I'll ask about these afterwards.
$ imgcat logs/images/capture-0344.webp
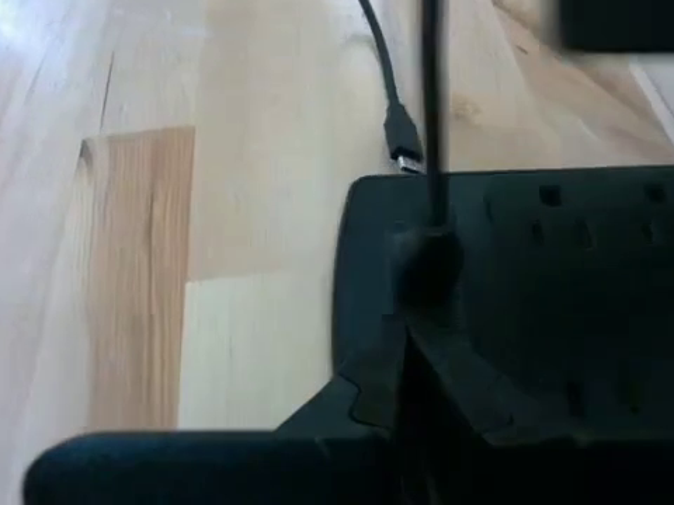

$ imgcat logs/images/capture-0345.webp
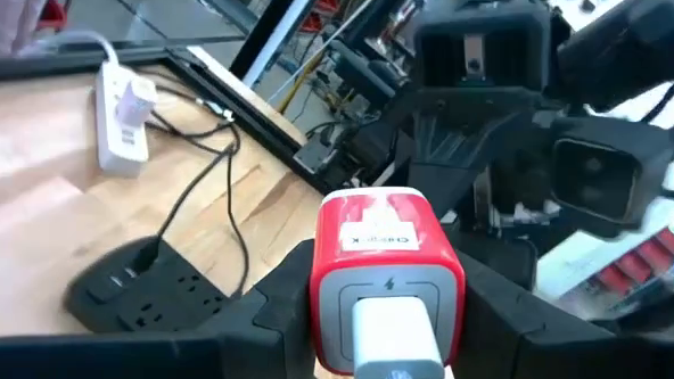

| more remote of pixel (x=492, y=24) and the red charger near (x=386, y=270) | pixel (x=492, y=24) |
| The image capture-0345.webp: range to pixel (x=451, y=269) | 2.9 in |
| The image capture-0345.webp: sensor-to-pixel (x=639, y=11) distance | 7.8 in |
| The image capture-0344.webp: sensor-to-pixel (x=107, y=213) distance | 6.8 in |
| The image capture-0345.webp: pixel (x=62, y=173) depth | 14.7 in |
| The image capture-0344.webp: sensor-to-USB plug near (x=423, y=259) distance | 4.5 in |
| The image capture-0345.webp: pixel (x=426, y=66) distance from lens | 7.5 in |
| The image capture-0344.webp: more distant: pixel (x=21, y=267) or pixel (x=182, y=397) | pixel (x=21, y=267) |
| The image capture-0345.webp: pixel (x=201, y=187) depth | 19.4 in |
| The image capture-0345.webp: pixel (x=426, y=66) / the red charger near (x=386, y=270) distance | 5.8 in |
